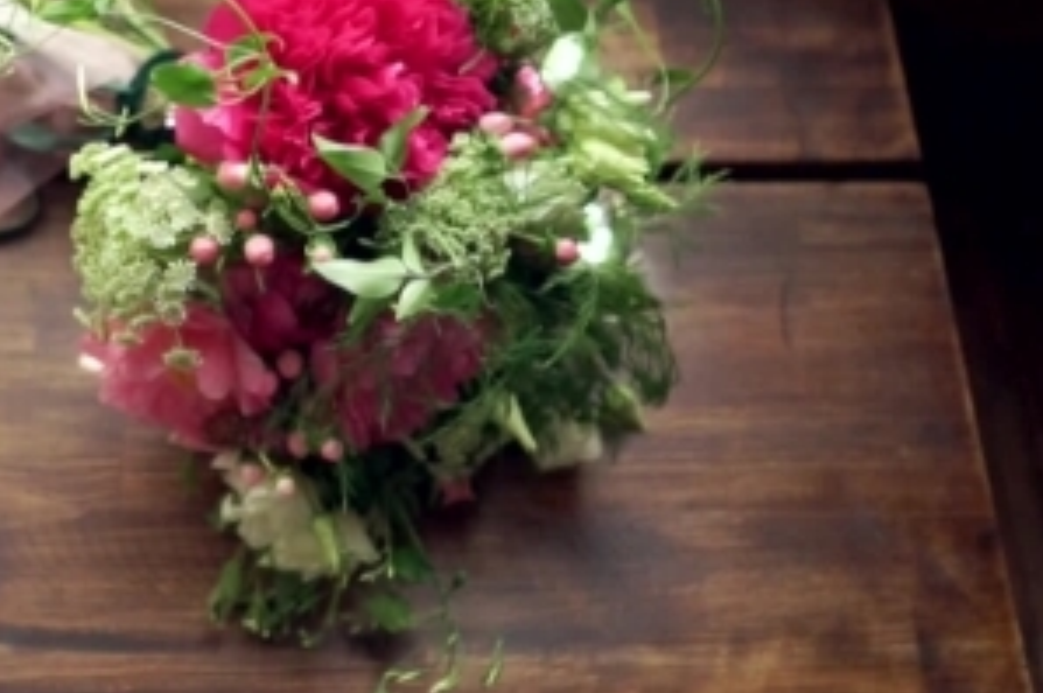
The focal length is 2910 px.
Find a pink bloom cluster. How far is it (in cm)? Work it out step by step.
Pixel: (278, 355)
Edges: (103, 369), (477, 365)
Size in pixels = √((477 - 103)² + (369 - 365)²) = 374 px
True size ≈ 13.0 cm
Depth = focal length · true size / size in pixels = 2910 · 13.0 / 374 = 101.1 cm
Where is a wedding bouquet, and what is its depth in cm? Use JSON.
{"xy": [218, 204], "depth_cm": 97.1}
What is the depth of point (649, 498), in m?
1.086
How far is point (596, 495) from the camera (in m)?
1.087
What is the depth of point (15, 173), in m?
1.148
